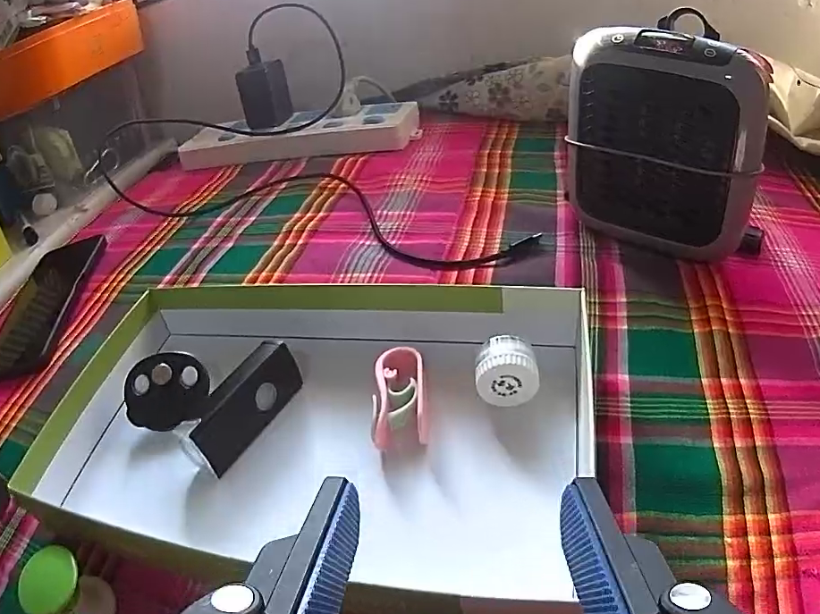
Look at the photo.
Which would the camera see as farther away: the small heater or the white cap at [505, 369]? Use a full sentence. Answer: Looking at the small heater and the white cap at [505, 369], the one further back is the small heater.
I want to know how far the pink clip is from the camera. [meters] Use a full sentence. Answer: From where the picture was taken, the pink clip is about 0.235 metres away.
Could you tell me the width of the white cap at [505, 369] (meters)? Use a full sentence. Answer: The breadth of the white cap at [505, 369] is about 0.026 metres.
